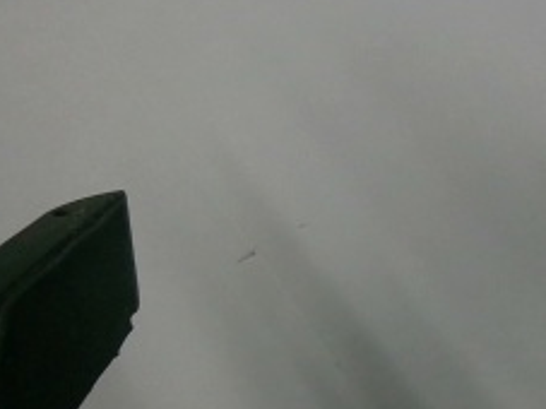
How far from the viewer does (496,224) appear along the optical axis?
156 millimetres

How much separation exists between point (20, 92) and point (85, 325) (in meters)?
0.152

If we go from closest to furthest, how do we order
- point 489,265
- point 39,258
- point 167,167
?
point 39,258, point 489,265, point 167,167

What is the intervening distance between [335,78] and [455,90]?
4.2 centimetres

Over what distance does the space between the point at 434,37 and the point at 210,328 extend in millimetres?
126

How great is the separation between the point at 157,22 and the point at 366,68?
0.083 m

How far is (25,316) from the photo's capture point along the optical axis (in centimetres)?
6.7

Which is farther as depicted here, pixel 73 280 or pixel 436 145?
pixel 436 145

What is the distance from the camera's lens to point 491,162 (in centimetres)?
16.3

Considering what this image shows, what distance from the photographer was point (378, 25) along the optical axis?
187 millimetres

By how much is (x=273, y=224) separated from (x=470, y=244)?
6.2 cm

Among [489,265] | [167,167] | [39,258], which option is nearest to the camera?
[39,258]

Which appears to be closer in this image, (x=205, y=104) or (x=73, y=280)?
(x=73, y=280)

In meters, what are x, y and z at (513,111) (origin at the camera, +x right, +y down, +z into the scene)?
(0.082, -0.031, 0.167)

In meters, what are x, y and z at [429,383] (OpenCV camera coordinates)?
(0.044, 0.051, 0.146)

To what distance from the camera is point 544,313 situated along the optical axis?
14.5 cm

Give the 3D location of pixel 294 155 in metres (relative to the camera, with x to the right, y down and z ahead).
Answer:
(0.008, -0.017, 0.176)

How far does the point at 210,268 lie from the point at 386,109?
78 mm

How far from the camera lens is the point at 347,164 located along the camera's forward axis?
0.562 ft

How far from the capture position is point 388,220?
0.163m

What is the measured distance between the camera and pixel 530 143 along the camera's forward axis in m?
0.163

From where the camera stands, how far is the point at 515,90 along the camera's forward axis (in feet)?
0.557

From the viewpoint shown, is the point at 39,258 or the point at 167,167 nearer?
the point at 39,258
